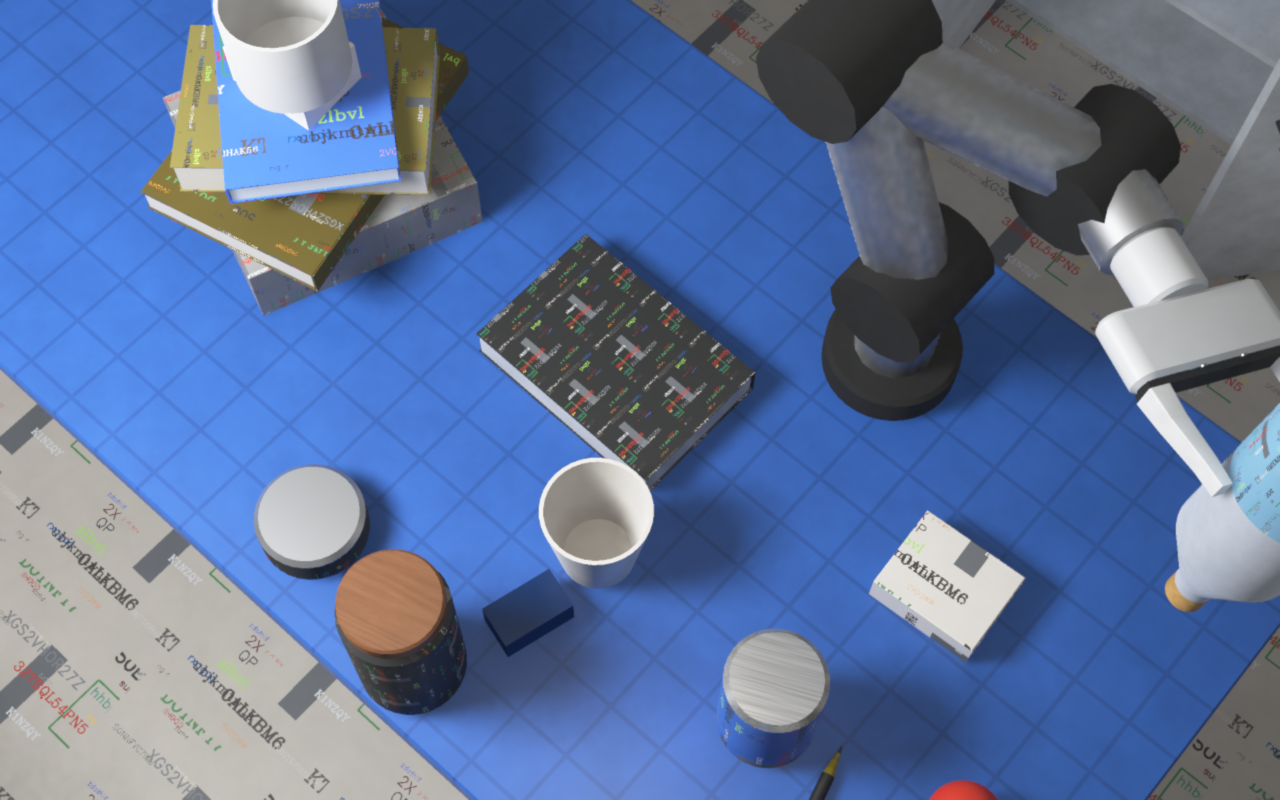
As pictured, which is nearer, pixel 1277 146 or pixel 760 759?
pixel 760 759

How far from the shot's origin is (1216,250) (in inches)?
85.61

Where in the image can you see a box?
(946, 586)

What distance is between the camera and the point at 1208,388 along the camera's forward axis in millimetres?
2183

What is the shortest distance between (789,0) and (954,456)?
45.46 inches

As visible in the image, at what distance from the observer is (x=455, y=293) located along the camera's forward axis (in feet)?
4.883

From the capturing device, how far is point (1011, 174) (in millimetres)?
1246

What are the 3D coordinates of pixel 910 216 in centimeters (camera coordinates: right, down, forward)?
(18.9, -12.8, 125.4)

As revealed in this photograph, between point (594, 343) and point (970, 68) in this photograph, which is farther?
point (594, 343)

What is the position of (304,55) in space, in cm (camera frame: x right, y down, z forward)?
(-23.9, -24.6, 128.2)

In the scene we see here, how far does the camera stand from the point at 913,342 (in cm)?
130.8

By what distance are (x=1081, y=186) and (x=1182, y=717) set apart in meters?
0.410

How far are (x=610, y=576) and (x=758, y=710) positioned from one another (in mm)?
174

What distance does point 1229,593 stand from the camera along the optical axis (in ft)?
3.967

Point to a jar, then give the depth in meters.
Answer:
(401, 631), 1.210 meters

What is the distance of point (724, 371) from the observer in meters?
1.425

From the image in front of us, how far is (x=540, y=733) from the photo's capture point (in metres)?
1.332

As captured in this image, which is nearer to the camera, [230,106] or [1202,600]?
[1202,600]

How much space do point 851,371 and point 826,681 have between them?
0.286 meters
